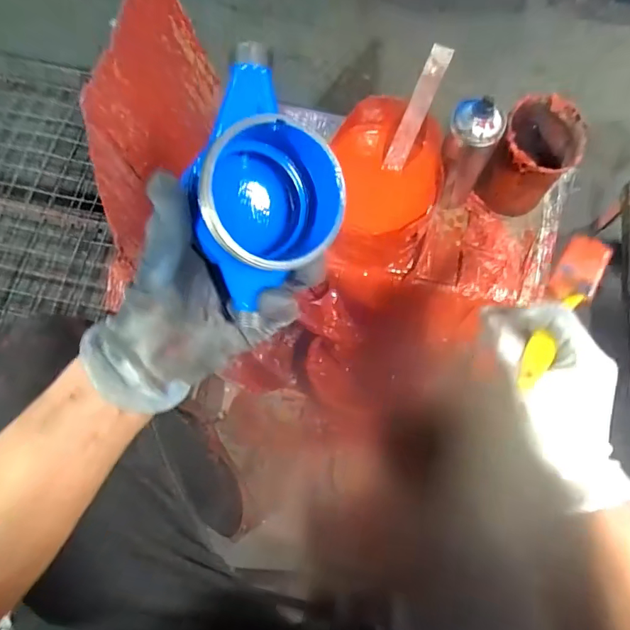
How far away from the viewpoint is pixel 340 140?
1.905 feet

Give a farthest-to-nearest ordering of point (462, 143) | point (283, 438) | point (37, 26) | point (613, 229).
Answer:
1. point (37, 26)
2. point (613, 229)
3. point (283, 438)
4. point (462, 143)

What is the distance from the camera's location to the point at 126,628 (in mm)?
361

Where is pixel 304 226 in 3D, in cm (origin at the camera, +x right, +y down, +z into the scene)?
(-0.6, -5.5, 29.1)

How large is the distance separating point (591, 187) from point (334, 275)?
67.2 cm

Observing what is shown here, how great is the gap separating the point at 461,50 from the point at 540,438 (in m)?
1.010

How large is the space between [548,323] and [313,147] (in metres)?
0.231

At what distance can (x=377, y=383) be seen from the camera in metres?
0.791

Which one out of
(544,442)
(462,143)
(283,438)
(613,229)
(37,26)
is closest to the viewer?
(544,442)

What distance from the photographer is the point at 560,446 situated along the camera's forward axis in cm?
34.5

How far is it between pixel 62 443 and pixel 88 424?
0.017 m

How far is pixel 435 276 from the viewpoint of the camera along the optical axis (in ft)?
2.128

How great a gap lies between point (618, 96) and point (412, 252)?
89.1 cm

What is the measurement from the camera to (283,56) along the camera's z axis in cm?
105.2

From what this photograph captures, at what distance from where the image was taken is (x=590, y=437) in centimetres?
35.2

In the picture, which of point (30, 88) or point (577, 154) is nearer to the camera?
point (577, 154)

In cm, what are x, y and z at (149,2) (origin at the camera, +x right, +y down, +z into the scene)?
(-20.1, -37.9, 56.2)

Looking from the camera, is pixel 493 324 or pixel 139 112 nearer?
pixel 493 324

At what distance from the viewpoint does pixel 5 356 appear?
0.361 metres

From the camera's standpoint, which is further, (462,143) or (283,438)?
(283,438)

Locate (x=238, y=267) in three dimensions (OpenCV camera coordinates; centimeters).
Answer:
(-4.5, -2.8, 27.2)

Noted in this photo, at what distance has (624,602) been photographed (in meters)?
0.309

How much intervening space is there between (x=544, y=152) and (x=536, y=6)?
0.734 m
